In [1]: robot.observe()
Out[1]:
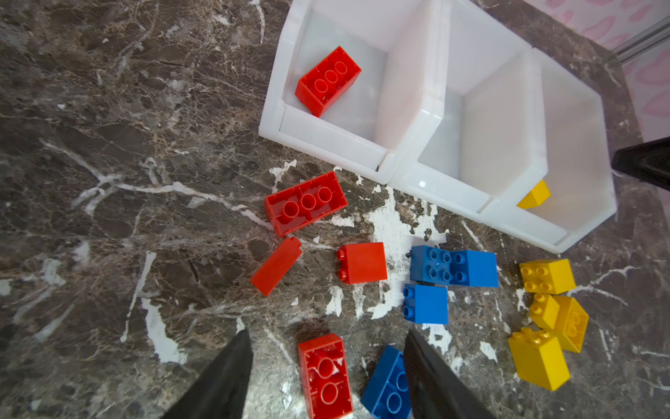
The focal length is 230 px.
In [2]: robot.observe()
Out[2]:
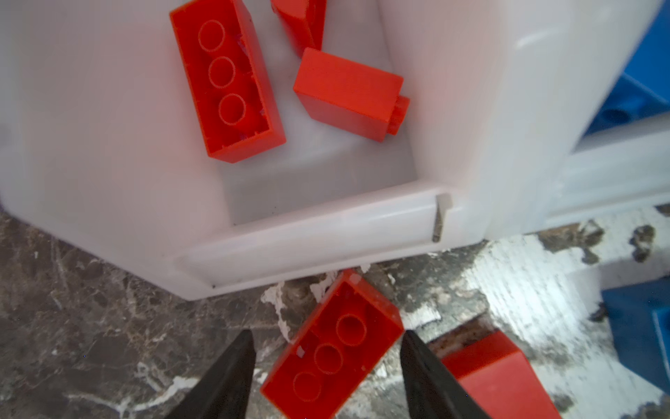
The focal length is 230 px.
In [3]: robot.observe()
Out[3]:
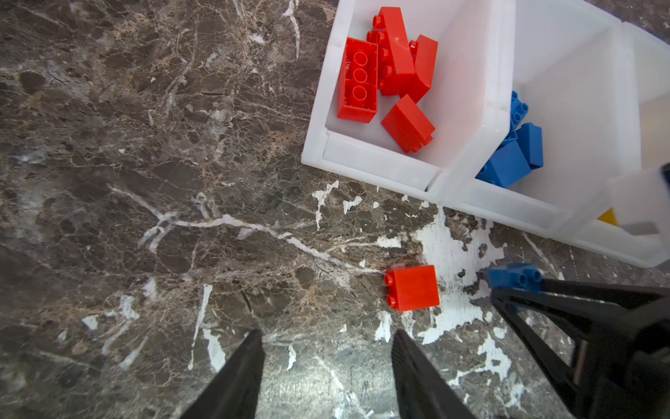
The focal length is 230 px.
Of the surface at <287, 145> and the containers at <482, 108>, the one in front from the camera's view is the containers at <482, 108>.
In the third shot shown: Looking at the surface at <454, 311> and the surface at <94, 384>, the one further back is the surface at <454, 311>.
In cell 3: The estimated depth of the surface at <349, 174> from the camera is 186 millimetres.
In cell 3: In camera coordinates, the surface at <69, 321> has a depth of 160 millimetres.
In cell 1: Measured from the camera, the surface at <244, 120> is 214 millimetres away.
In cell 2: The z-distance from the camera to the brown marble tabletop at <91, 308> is 150 millimetres.
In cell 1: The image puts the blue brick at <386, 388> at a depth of 193 millimetres.
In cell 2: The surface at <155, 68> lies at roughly 99 millimetres from the camera.
